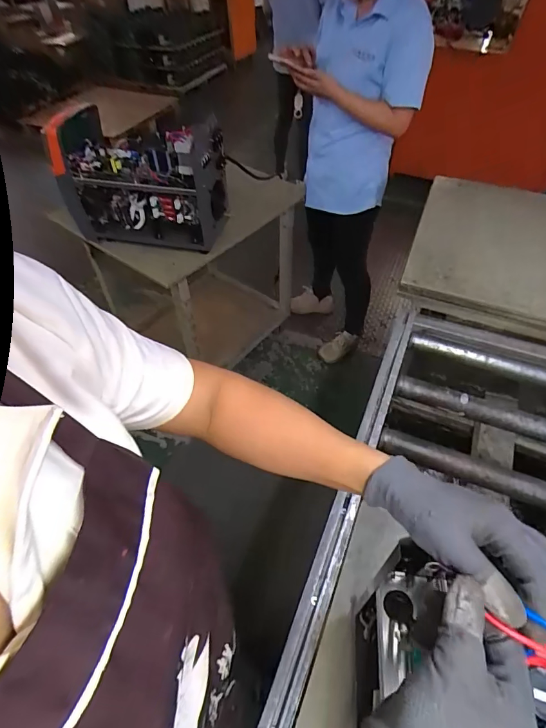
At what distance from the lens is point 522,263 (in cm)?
101.1

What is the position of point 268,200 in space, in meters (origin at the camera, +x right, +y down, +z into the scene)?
(-0.014, -0.542, 1.352)

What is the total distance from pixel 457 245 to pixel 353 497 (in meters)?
0.755

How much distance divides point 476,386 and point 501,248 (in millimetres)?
364

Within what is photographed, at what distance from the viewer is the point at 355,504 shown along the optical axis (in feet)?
2.302

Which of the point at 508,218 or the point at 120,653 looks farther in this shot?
the point at 508,218

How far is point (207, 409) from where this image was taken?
40.0 cm

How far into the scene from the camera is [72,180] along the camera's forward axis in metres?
1.180

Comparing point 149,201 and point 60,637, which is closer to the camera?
point 60,637

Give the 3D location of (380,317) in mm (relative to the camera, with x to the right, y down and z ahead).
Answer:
(577, -250, 2179)

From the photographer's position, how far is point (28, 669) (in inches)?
6.38

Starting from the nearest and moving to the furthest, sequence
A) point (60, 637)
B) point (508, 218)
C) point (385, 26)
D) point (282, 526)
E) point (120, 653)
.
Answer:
point (60, 637) < point (120, 653) < point (385, 26) < point (508, 218) < point (282, 526)

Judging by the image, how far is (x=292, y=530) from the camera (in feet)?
4.774

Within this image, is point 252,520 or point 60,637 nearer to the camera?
point 60,637

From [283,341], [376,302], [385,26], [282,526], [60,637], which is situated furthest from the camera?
[376,302]

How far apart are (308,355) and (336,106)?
3.451 feet

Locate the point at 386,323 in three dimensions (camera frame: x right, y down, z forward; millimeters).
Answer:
(601, -213, 2155)

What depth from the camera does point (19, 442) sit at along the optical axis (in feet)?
0.665

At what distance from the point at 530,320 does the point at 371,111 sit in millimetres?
756

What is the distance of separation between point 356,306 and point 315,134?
903 millimetres

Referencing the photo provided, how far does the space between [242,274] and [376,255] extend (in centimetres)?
101.0

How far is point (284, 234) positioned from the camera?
1.738 metres

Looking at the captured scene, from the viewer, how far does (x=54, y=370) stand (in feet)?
0.812
